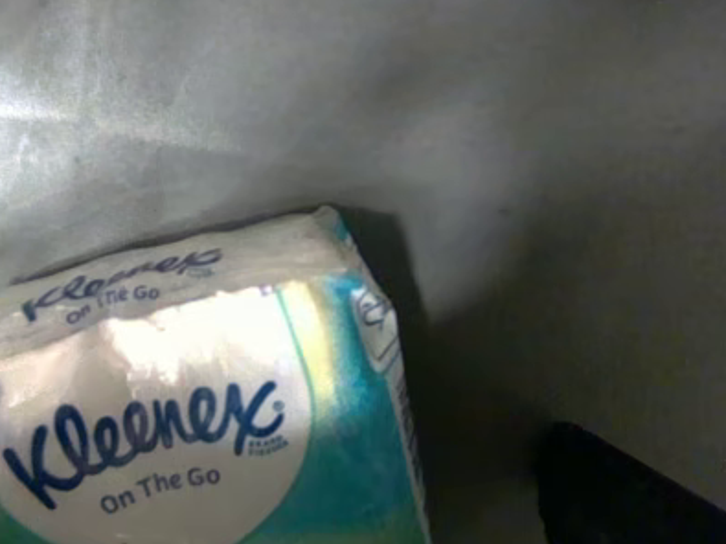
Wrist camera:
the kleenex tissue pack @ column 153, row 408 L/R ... left
